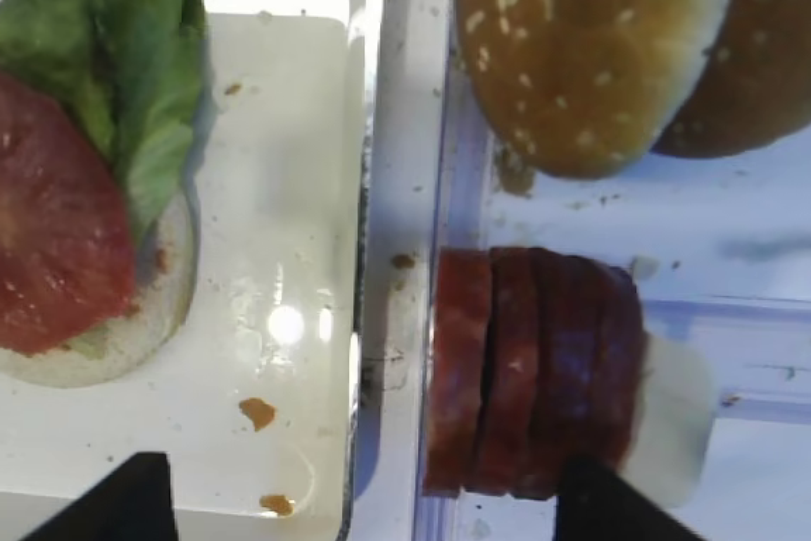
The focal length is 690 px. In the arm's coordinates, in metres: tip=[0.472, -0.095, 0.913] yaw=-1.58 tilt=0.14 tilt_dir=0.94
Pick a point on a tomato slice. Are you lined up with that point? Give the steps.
Tomato slice: pixel (21, 247)
Spot straight below the gripper: (400, 330)
Offset right in the picture ≈ -0.096 m
Offset up in the picture ≈ 0.030 m
Picture right, in the arm's axes = (cos(yaw), sin(yaw)) = (cos(-1.58), sin(-1.58)) = (-0.009, -1.000)
Picture up, in the arm's axes = (-sin(yaw), cos(yaw)) = (1.000, -0.009)
Move = offset right · picture right + offset up · picture up = -0.096 · (-0.009, -1.000) + 0.030 · (1.000, -0.009) = (0.031, 0.096) m
Goal = tip + move = (0.472, -0.095) + (0.031, 0.096) = (0.503, 0.001) m
Distance to move = √(0.031² + 0.096²) = 0.101 m
Lined up (within 0.02 m)? 0.101 ≥ 0.02, so no
